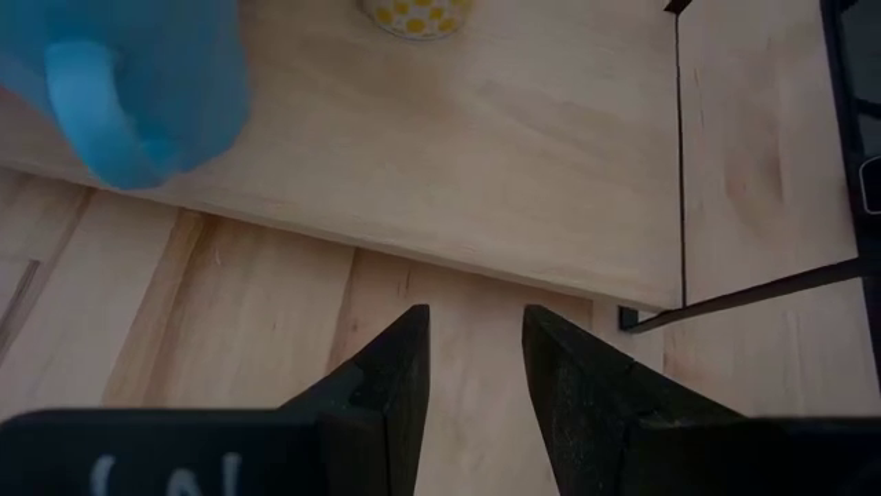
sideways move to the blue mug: Left: 3.9 inches.
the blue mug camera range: 4.9 inches.
